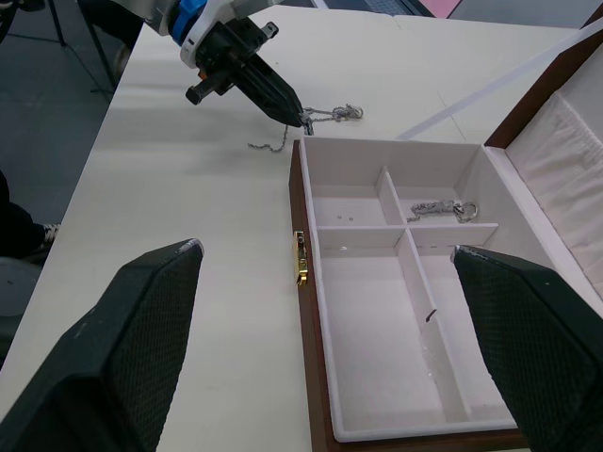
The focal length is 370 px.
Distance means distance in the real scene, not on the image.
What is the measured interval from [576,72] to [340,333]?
0.257 m

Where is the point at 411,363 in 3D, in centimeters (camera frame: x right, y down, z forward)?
(7.2, 8.9, 23.7)

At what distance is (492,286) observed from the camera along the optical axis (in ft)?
0.276

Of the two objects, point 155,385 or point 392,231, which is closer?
point 155,385

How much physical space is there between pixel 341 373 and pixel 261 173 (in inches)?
7.26

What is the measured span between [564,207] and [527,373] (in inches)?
9.66

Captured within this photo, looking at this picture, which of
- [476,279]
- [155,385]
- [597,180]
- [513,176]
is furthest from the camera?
[513,176]

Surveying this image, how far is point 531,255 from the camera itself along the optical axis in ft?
0.863

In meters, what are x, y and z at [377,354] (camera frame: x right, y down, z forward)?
(0.050, 0.085, 0.240)

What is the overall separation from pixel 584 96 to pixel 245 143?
27.5 cm

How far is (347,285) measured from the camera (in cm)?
27.2

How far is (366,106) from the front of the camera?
16.47 inches

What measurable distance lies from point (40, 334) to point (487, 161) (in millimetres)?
353

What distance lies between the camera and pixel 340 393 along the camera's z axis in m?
0.223

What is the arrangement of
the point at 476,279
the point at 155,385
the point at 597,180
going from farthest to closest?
1. the point at 597,180
2. the point at 476,279
3. the point at 155,385

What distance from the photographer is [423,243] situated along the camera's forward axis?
0.295 m

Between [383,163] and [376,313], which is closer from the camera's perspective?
[376,313]

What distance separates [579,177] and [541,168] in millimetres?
34

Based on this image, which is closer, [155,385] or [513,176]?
[155,385]

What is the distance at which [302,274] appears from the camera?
0.230 m

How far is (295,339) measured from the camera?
24.3 cm

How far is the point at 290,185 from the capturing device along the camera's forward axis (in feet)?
1.045

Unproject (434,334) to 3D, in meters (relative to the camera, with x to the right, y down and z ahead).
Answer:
(0.088, 0.072, 0.240)
